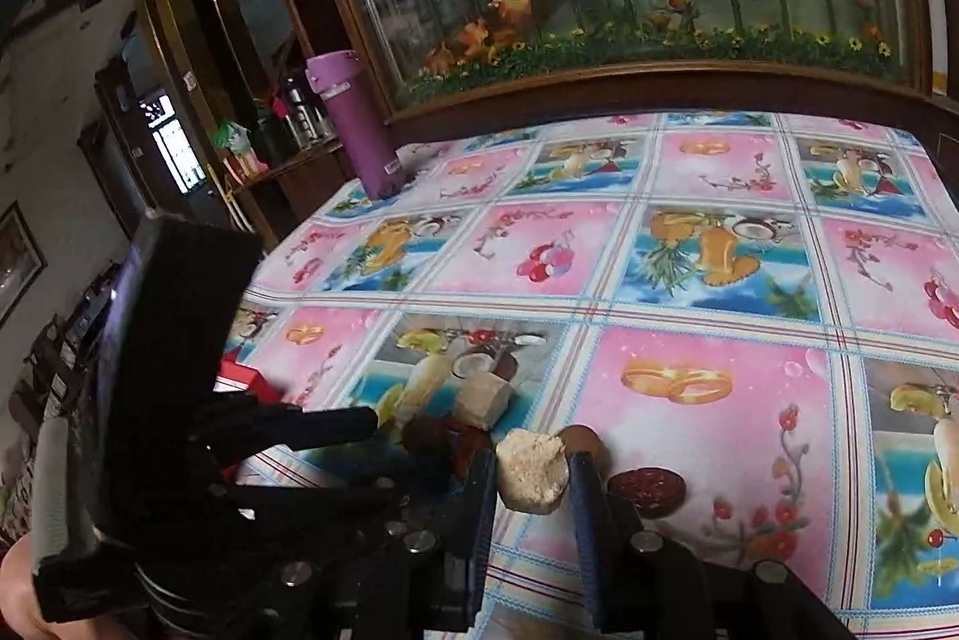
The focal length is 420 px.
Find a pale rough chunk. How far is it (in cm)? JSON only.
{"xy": [531, 460], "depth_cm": 11.7}
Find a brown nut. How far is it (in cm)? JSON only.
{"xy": [658, 491], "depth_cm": 14.4}
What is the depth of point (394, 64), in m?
1.164
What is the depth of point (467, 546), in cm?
7.8
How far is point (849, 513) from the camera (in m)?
0.121
